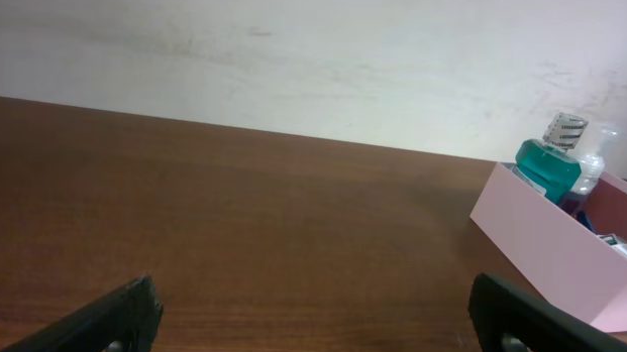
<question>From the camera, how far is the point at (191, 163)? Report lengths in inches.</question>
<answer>18.8</answer>
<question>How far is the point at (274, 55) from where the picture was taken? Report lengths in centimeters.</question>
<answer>56.2</answer>
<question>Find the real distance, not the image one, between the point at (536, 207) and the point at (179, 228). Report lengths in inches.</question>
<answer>16.0</answer>
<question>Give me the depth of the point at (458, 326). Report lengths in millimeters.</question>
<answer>303</answer>
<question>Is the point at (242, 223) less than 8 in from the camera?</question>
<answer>No</answer>
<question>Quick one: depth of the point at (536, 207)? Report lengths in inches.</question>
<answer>14.8</answer>
